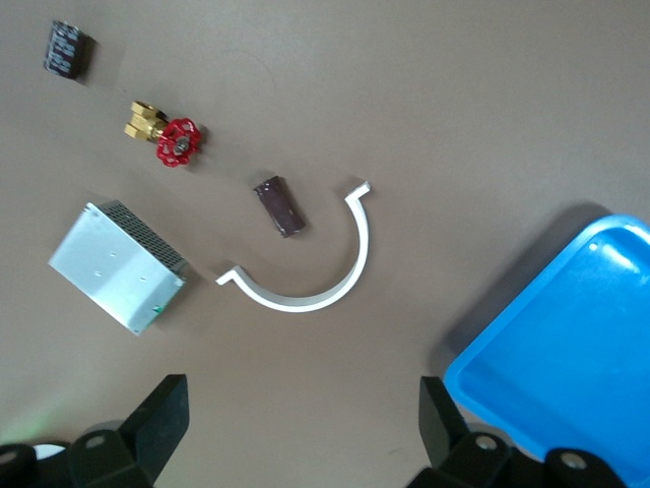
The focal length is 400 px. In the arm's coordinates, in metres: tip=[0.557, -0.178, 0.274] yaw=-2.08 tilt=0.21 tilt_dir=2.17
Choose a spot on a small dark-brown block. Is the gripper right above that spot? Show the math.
Small dark-brown block: at (279, 207)
Where the gripper would land: (342, 235)
Gap right in the picture ≈ -0.063 m
Gap up in the picture ≈ 0.035 m
Picture right, in the arm's axes = (cos(yaw), sin(yaw)) = (cos(-2.08), sin(-2.08)) = (-0.487, -0.873)
Picture up, in the arm's axes = (-sin(yaw), cos(yaw)) = (0.873, -0.487)
Move = gap right × picture right + gap up × picture up = -0.063 × (-0.487, -0.873) + 0.035 × (0.873, -0.487) = (0.061, 0.038) m
Target = tip + move = (0.557, -0.178) + (0.061, 0.038) = (0.618, -0.140) m
Distance to move = √(0.061² + 0.038²) = 0.072 m
Lined up (within 0.02 m)? 0.072 ≥ 0.02, so no
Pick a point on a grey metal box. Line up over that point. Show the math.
Grey metal box: at (118, 267)
Where the gripper would land: (342, 235)
Gap right in the picture ≈ -0.247 m
Gap up in the picture ≈ -0.030 m
Picture right, in the arm's axes = (cos(yaw), sin(yaw)) = (cos(-2.08), sin(-2.08)) = (-0.487, -0.873)
Picture up, in the arm's axes = (-sin(yaw), cos(yaw)) = (0.873, -0.487)
Move = gap right × picture right + gap up × picture up = -0.247 × (-0.487, -0.873) + (-0.030) × (0.873, -0.487) = (0.094, 0.230) m
Target = tip + move = (0.557, -0.178) + (0.094, 0.230) = (0.651, 0.052) m
Distance to move = √(0.094² + 0.230²) = 0.248 m
Already lined up (within 0.02 m)? 0.248 ≥ 0.02, so no
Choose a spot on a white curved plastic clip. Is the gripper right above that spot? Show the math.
White curved plastic clip: at (326, 298)
Where the gripper would land: (342, 235)
Gap right in the picture ≈ -0.018 m
Gap up in the picture ≈ -0.067 m
Picture right, in the arm's axes = (cos(yaw), sin(yaw)) = (cos(-2.08), sin(-2.08)) = (-0.487, -0.873)
Picture up, in the arm's axes = (-sin(yaw), cos(yaw)) = (0.873, -0.487)
Move = gap right × picture right + gap up × picture up = -0.018 × (-0.487, -0.873) + (-0.067) × (0.873, -0.487) = (-0.050, 0.048) m
Target = tip + move = (0.557, -0.178) + (-0.050, 0.048) = (0.507, -0.130) m
Distance to move = √((-0.050)² + 0.048²) = 0.069 m
Lined up (within 0.02 m)? 0.069 ≥ 0.02, so no
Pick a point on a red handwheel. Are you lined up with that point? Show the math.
Red handwheel: at (167, 136)
Where the gripper would land: (342, 235)
Gap right in the picture ≈ -0.166 m
Gap up in the picture ≈ 0.108 m
Picture right, in the arm's axes = (cos(yaw), sin(yaw)) = (cos(-2.08), sin(-2.08)) = (-0.487, -0.873)
Picture up, in the arm's axes = (-sin(yaw), cos(yaw)) = (0.873, -0.487)
Move = gap right × picture right + gap up × picture up = -0.166 × (-0.487, -0.873) + 0.108 × (0.873, -0.487) = (0.175, 0.092) m
Target = tip + move = (0.557, -0.178) + (0.175, 0.092) = (0.732, -0.086) m
Distance to move = √(0.175² + 0.092²) = 0.198 m
Lined up (within 0.02 m)? 0.198 ≥ 0.02, so no
